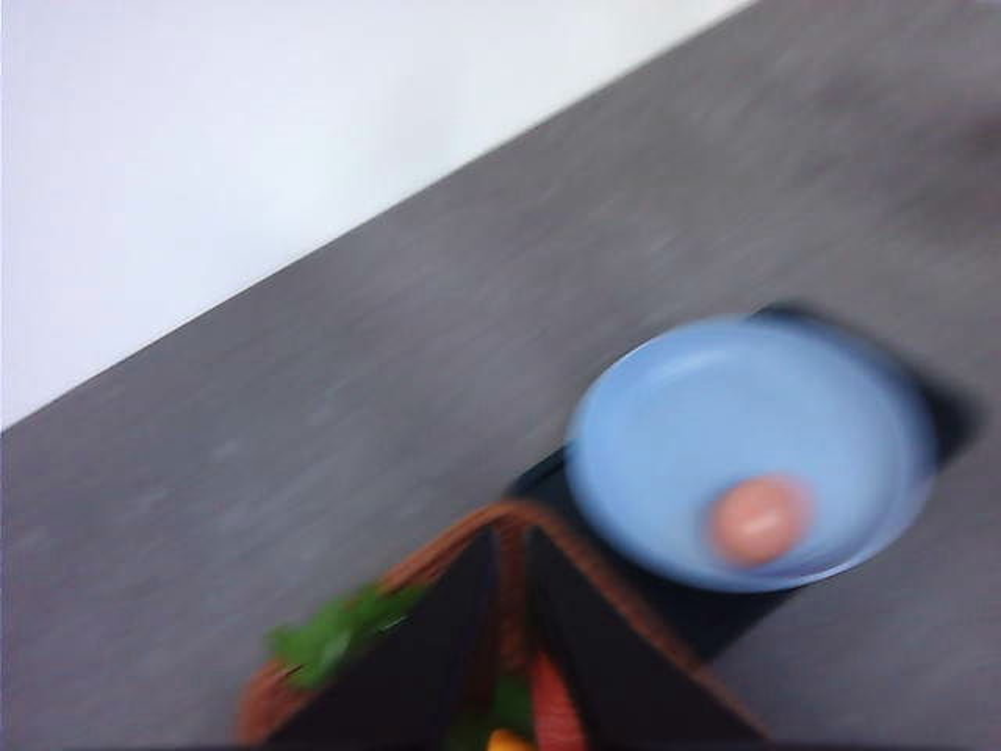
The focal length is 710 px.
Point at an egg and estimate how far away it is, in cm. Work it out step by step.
Position in the image: (759, 520)
Opposite edges: (711, 536), (810, 503)
Apparent size = √((810 − 711)² + (536 − 503)²) = 104 px
True size ≈ 6.5 cm
Distance = focal length × true size / apparent size = 710 × 6.5 / 104 = 44.4 cm
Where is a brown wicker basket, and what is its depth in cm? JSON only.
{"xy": [272, 700], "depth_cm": 37.2}
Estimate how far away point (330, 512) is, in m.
0.525
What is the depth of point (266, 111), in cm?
66.7
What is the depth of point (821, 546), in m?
0.409
